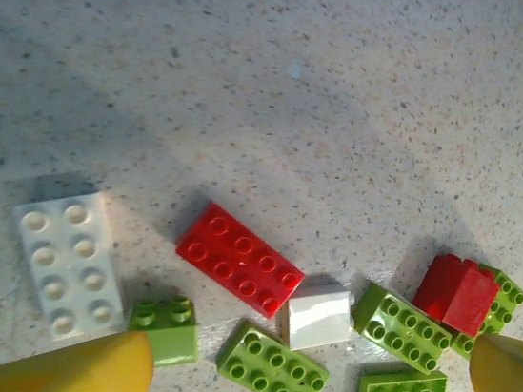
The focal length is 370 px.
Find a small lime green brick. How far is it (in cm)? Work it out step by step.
Position in the image: (168, 322)
Opposite edges: (160, 302), (166, 365)
Span in pixels = sqrt((166 - 160)^2 + (365 - 302)^2) = 63 px
True span: about 3.2 cm
Depth = focal length * true span / span in pixels = 370 * 3.2 / 63 = 18.8 cm
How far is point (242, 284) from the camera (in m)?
0.188
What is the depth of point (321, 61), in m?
0.212
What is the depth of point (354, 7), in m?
0.214
